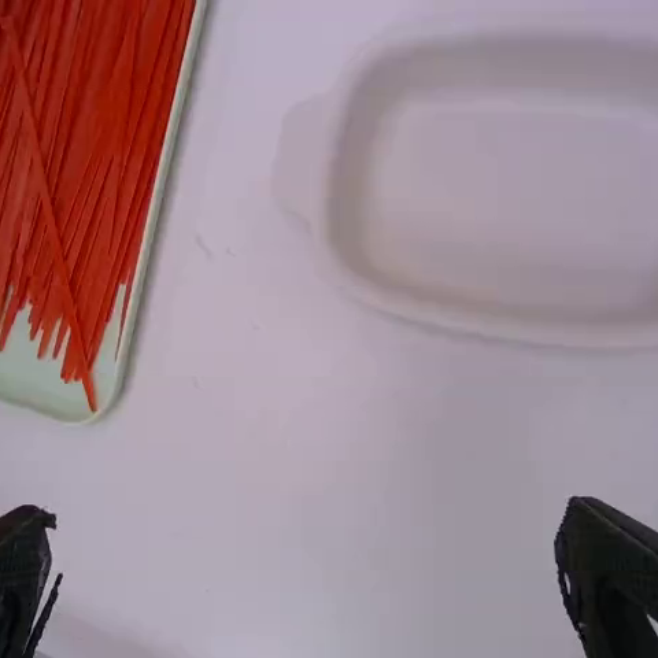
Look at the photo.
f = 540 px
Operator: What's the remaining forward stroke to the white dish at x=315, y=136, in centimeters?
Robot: 21.6cm or so.
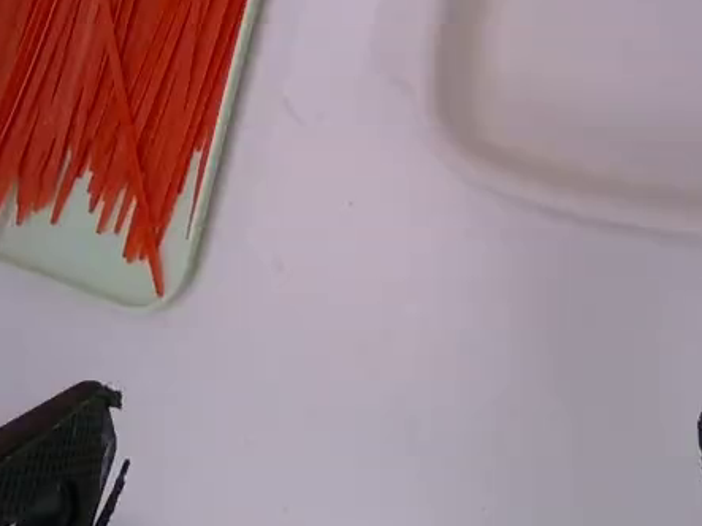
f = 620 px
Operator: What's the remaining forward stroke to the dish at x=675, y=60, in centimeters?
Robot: 21.0cm or so.
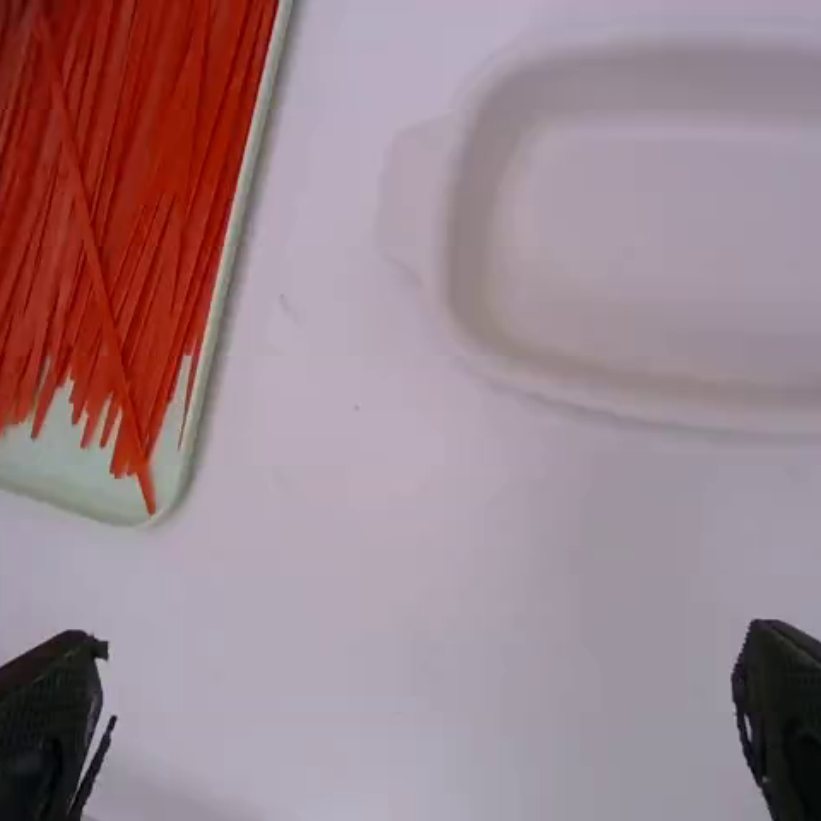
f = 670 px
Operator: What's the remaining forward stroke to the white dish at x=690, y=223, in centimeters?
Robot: 21.7cm or so.
